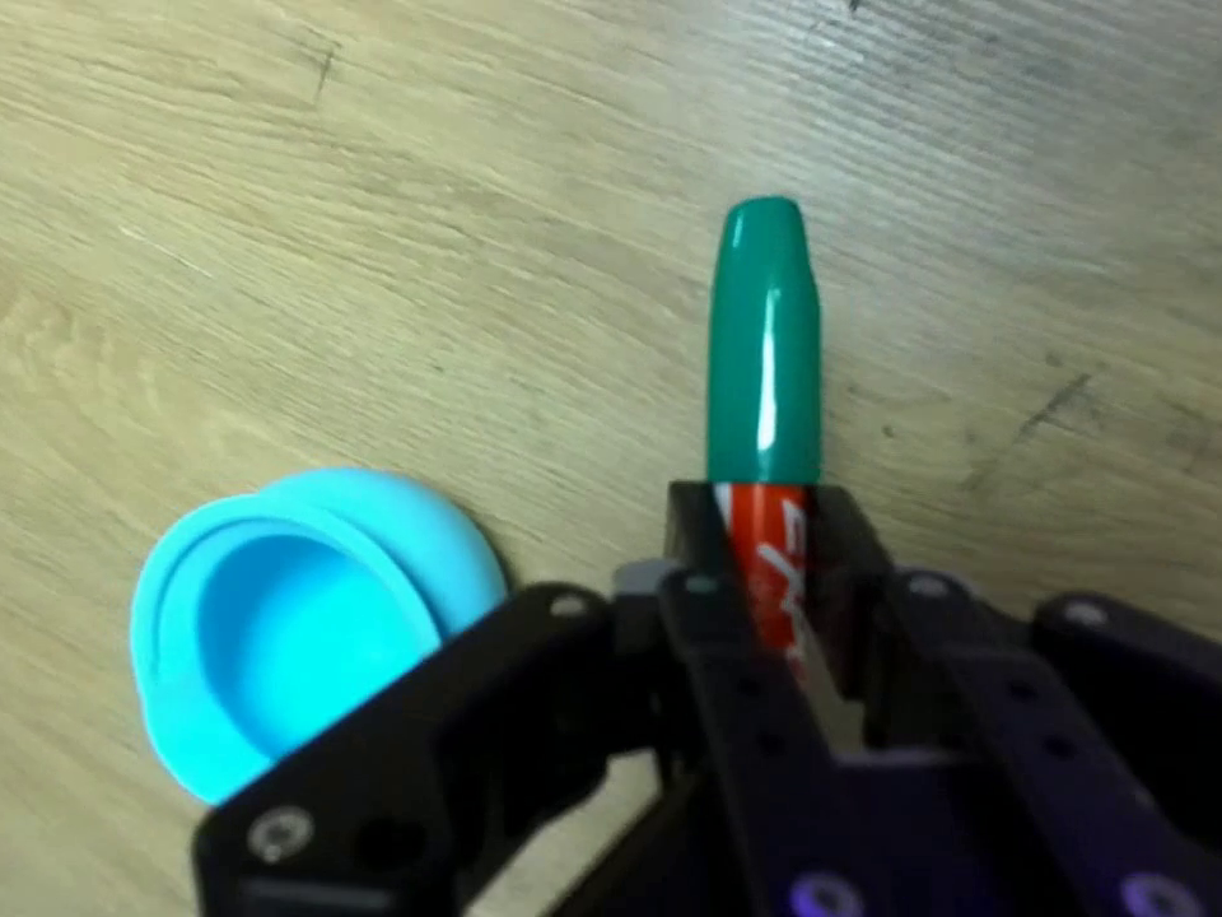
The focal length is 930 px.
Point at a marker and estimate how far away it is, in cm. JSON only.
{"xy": [765, 297], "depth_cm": 16.5}
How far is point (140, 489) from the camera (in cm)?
34.6
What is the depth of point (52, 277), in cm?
34.3
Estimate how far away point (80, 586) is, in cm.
36.7
